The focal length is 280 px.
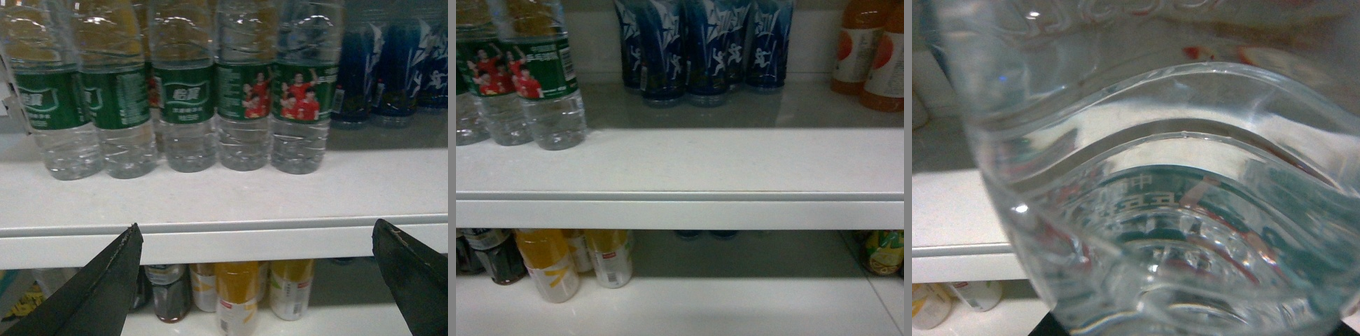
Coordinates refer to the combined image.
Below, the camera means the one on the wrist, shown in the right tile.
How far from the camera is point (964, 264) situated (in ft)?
0.888

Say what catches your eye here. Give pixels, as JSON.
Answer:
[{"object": "water bottle", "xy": [1178, 211]}]

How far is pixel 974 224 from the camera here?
29.0cm

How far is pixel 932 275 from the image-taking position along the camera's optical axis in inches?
10.79

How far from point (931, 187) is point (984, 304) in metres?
0.271

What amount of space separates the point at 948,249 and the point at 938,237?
25 millimetres

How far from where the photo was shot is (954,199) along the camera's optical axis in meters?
0.329

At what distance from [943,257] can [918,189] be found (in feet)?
0.478

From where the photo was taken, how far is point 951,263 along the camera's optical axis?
0.269 metres

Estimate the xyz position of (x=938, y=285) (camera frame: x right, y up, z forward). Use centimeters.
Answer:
(-36.8, -20.3, 50.7)

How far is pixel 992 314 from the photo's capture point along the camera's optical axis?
0.527m

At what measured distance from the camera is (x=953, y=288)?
1.542 feet

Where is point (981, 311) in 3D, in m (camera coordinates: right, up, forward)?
(-0.295, -0.255, 0.517)

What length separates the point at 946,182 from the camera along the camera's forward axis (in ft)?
1.189
